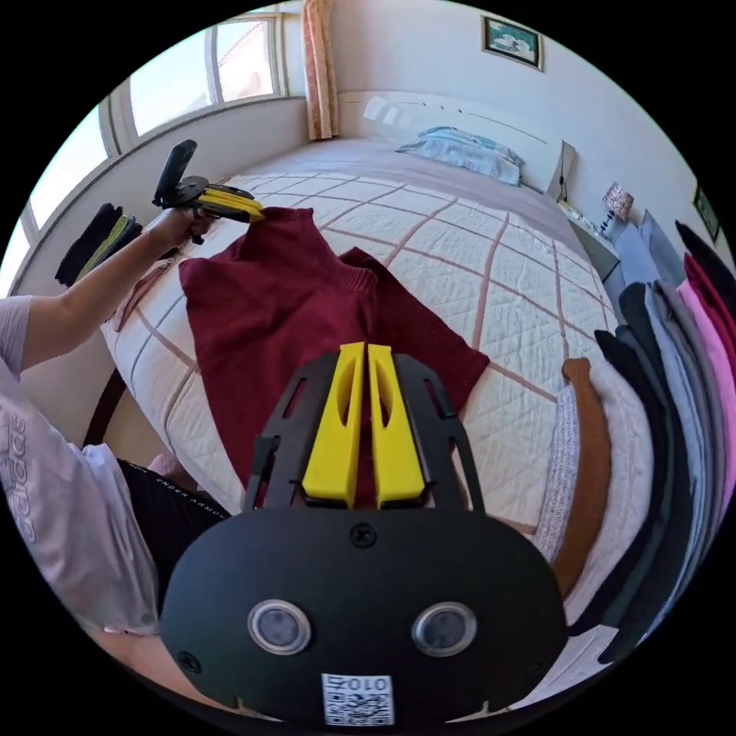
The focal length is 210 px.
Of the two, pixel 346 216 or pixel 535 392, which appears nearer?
pixel 535 392

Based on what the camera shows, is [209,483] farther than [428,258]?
No

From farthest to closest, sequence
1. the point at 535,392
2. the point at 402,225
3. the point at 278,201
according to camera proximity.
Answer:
the point at 278,201, the point at 402,225, the point at 535,392

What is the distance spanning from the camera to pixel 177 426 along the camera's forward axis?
26.9 cm

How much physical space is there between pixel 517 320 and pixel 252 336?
1.565 feet

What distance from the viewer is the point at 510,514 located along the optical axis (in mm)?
214

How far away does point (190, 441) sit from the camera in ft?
0.867

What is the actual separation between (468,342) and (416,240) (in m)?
0.305

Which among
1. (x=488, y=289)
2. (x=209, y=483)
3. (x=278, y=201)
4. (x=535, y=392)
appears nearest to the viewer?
(x=209, y=483)

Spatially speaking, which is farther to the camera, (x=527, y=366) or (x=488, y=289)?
(x=488, y=289)

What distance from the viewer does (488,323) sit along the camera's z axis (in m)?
0.349

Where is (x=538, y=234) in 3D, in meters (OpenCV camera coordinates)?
(0.645, -0.533, 0.549)

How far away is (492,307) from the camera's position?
1.205 feet

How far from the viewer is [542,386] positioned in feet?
0.983

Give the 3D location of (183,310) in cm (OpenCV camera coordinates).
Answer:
(-39.8, -13.8, 34.8)

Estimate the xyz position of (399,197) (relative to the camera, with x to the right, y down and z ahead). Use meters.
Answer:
(0.109, -0.612, 0.586)

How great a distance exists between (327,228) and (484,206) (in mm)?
638

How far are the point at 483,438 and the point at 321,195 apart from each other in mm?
854

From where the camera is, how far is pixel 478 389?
0.294 metres

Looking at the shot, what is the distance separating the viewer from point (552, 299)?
39.2 cm

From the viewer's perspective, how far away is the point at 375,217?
50.5cm

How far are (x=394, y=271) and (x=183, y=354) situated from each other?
436 mm

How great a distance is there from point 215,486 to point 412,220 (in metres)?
0.744
